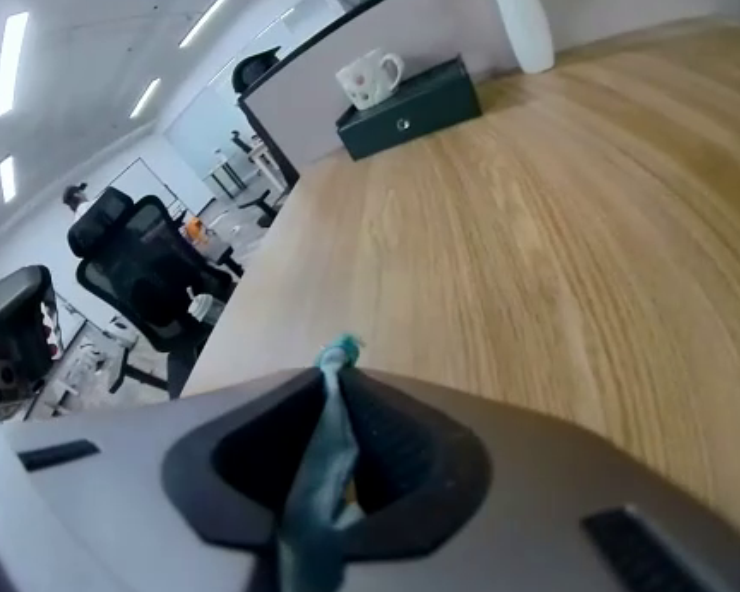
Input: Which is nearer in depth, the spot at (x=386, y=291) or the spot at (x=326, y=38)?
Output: spot at (x=386, y=291)
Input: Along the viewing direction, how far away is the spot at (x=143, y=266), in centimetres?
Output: 86.8
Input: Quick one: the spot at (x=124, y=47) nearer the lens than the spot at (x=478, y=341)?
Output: No
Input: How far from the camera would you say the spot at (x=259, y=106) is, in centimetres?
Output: 47.0
